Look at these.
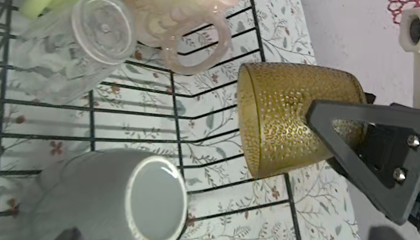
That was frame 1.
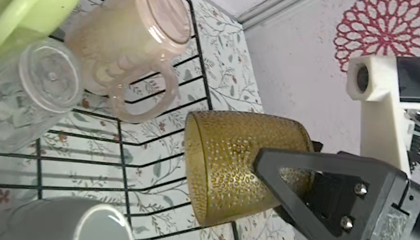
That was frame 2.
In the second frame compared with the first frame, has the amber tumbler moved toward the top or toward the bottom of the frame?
toward the bottom
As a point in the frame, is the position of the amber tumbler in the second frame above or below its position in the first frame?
below
